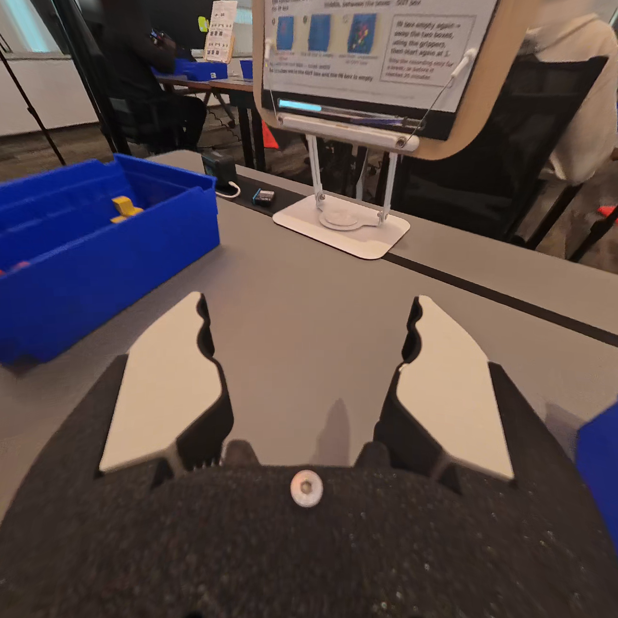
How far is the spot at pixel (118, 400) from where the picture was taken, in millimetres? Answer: Roughly 69mm.
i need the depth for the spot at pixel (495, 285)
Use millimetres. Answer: I'd say 373mm.
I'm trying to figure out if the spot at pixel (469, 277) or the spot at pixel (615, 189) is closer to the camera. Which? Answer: The spot at pixel (469, 277) is the nearer one.
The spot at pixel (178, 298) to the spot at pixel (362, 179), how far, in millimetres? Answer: That's roughly 1559mm.
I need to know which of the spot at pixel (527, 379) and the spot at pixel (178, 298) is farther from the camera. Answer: The spot at pixel (178, 298) is the more distant one.
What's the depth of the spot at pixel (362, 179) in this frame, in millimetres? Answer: The spot at pixel (362, 179) sits about 1591mm away.
